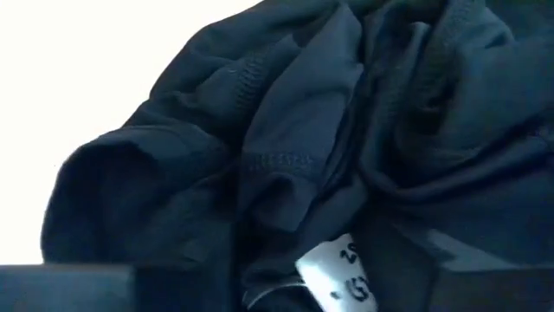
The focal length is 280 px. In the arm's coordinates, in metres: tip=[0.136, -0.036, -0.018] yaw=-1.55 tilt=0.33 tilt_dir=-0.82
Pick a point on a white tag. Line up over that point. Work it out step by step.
White tag: at (330, 269)
Spot straight below the gripper: (305, 205)
Offset right in the picture ≈ -0.001 m
Offset up in the picture ≈ -0.012 m
Picture right, in the arm's axes = (cos(yaw), sin(yaw)) = (cos(-1.55), sin(-1.55)) = (0.021, -1.000)
Picture up, in the arm's axes = (-sin(yaw), cos(yaw)) = (1.000, 0.021)
Move = offset right · picture right + offset up · picture up = -0.001 · (0.021, -1.000) + (-0.012) · (1.000, 0.021) = (-0.012, 0.001) m
Target = tip + move = (0.136, -0.036) + (-0.012, 0.001) = (0.124, -0.035) m
Length of the move = √((-0.012)² + 0.001²) = 0.012 m
Already lined up (within 0.02 m)? 0.012 < 0.02, so yes
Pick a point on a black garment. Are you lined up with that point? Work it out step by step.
Black garment: at (331, 107)
Spot straight below the gripper: (305, 205)
Offset right in the picture ≈ -0.001 m
Offset up in the picture ≈ 0.036 m
Picture right, in the arm's axes = (cos(yaw), sin(yaw)) = (cos(-1.55), sin(-1.55)) = (0.021, -1.000)
Picture up, in the arm's axes = (-sin(yaw), cos(yaw)) = (1.000, 0.021)
Move = offset right · picture right + offset up · picture up = -0.001 · (0.021, -1.000) + 0.036 · (1.000, 0.021) = (0.036, 0.002) m
Target = tip + move = (0.136, -0.036) + (0.036, 0.002) = (0.172, -0.034) m
Length of the move = √(0.036² + 0.002²) = 0.036 m
Lined up (within 0.02 m)? 0.036 ≥ 0.02, so no
